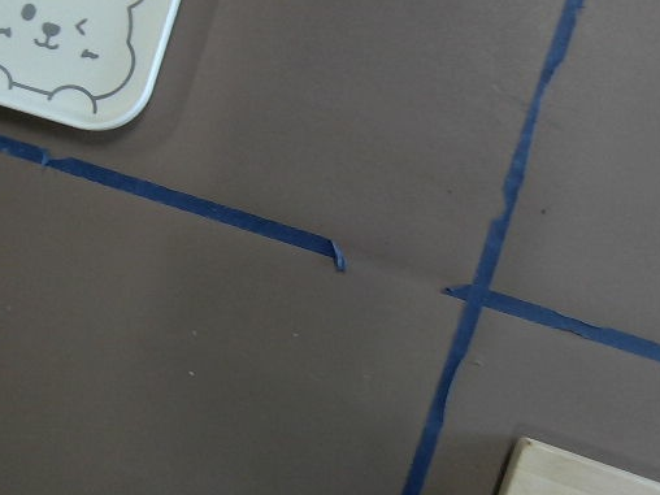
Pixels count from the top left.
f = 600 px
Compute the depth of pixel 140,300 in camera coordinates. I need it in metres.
0.361
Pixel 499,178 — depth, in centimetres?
34.7
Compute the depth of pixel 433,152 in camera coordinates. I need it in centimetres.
35.1
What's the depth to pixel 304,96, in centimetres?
36.0
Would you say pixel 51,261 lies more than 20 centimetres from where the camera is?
Yes
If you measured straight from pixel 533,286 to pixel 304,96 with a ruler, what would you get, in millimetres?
174
